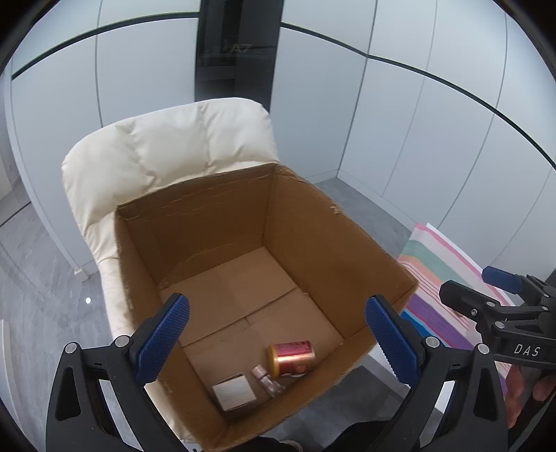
Is the gap between the camera and the point at [413, 204] smaller than 200 centimetres? Return a boolean. -> True
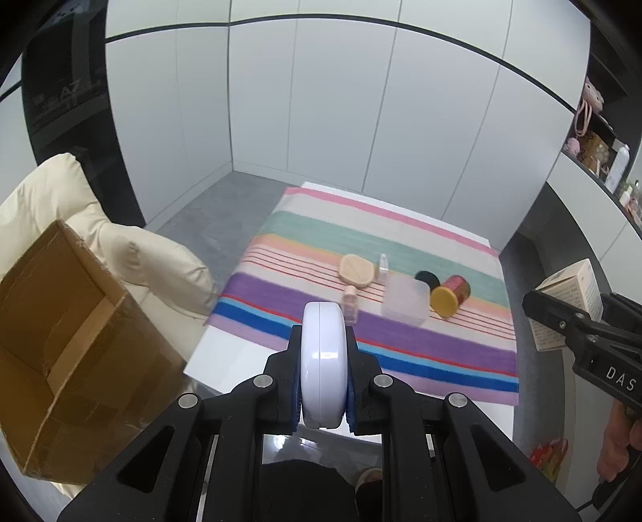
Is the gap between the camera and the point at [353, 227] smaller than 90 centimetres? Return a boolean. -> True
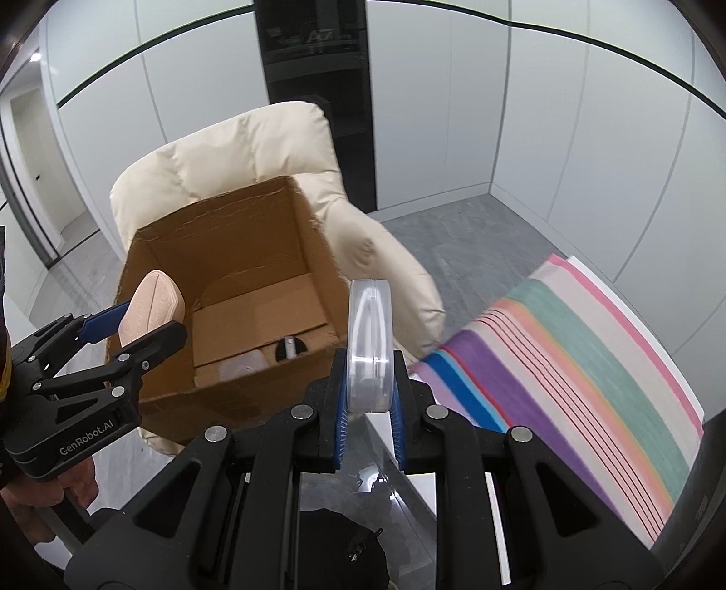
Is the gap between the camera and the point at [423, 119] smaller than 43 centimetres? Return a boolean. -> False
